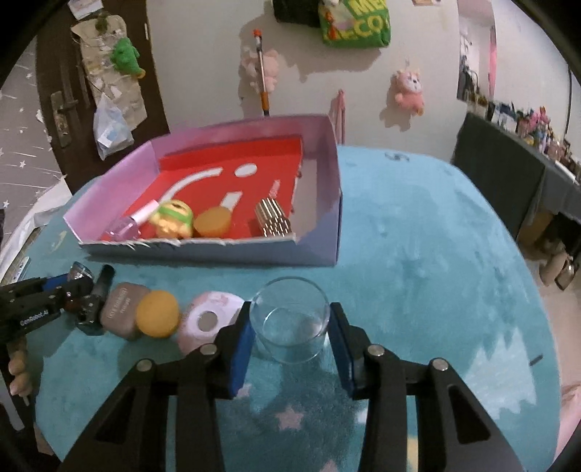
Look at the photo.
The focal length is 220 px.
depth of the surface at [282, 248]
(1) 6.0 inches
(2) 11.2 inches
(1)
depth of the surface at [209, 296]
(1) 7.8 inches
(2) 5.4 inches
(2)
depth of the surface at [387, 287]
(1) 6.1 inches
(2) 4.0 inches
(1)
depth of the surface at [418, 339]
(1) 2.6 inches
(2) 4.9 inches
(2)
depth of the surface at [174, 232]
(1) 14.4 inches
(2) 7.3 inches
(2)
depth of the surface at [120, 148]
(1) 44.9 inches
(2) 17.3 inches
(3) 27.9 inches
(3)
